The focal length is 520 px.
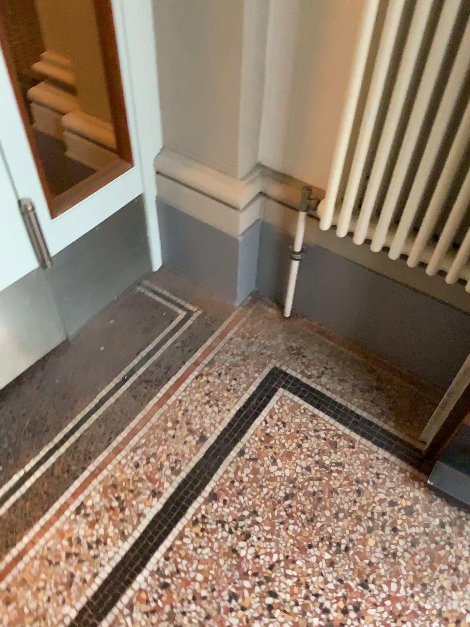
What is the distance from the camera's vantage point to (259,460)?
4.38 feet

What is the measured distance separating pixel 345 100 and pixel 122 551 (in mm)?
1101

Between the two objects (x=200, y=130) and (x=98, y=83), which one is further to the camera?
(x=98, y=83)

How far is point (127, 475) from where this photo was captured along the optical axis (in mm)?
1297

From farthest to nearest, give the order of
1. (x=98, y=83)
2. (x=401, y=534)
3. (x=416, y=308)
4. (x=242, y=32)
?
(x=98, y=83) > (x=416, y=308) > (x=401, y=534) > (x=242, y=32)

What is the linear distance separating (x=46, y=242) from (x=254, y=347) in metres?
0.66

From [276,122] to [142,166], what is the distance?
394 millimetres

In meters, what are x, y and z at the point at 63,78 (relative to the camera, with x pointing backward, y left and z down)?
(-1.67, 0.55, -0.73)

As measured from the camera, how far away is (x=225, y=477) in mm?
1302

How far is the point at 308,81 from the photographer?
3.98 feet

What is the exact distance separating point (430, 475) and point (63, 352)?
1058mm

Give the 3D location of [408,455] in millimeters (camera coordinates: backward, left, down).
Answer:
(-1340, -451, 384)

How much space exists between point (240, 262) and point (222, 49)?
58cm

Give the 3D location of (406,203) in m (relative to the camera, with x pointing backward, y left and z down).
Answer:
(-1.14, -0.38, -0.23)

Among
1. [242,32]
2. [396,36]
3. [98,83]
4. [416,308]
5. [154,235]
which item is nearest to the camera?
[396,36]

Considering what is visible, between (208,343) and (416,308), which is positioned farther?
(208,343)

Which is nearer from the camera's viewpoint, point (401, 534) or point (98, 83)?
point (401, 534)

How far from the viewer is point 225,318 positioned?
165 cm

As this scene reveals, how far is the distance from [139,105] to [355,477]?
1101mm

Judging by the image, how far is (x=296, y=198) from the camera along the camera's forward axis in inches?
54.7

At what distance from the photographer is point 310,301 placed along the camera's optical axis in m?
1.61

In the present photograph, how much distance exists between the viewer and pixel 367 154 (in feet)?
3.71

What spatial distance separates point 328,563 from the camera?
1179mm
